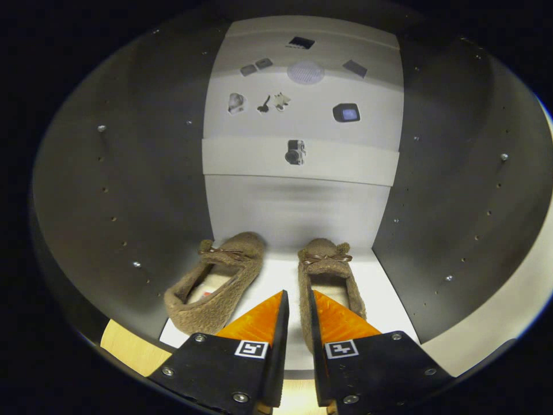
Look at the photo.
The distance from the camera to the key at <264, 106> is 10.6 inches.
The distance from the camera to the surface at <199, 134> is 10.9 inches.
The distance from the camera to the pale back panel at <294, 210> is 13.0 inches.
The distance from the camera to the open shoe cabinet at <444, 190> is 6.0 inches.
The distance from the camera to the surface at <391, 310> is 7.6 inches.
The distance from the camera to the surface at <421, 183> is 7.9 inches.
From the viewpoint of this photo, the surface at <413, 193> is 8.7 inches away.
